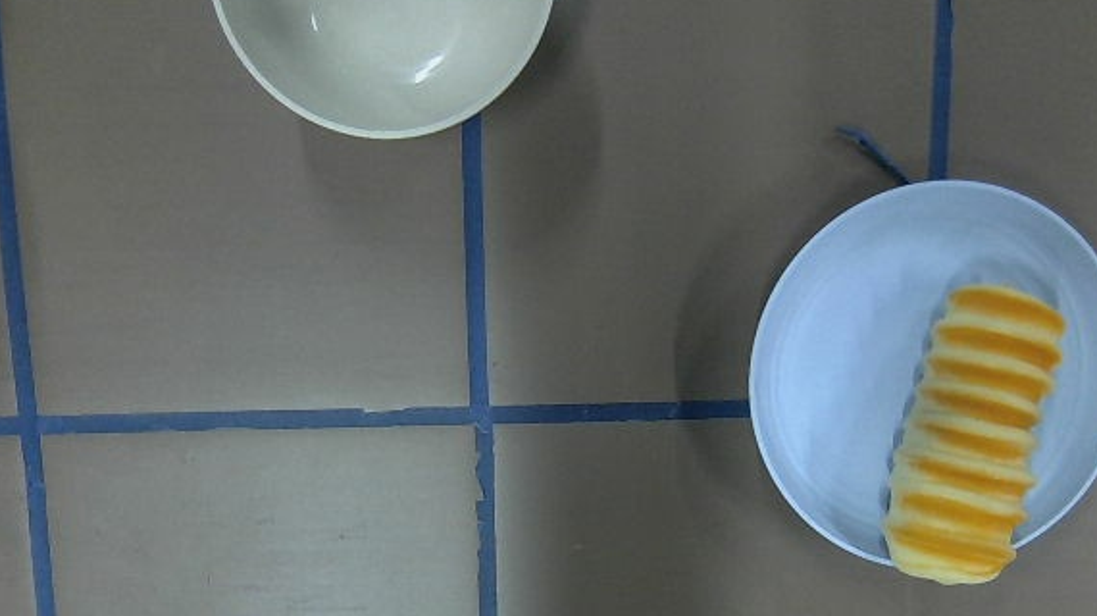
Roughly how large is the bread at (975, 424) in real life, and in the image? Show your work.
True span: about 14.8 cm
Edges: (935, 579), (1011, 290)
Span in the image = sqrt((1011 - 935)^2 + (579 - 290)^2) = 299 px
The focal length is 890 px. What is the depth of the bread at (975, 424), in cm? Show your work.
Depth = focal length * true span / span in the image = 890 * 14.8 / 299 = 44.1 cm
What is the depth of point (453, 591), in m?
0.49
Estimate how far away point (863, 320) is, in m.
0.48
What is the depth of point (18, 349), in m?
0.47
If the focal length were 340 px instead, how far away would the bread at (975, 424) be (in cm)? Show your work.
Depth = focal length * true span / span in the image = 340 * 14.8 / 299 = 16.8 cm
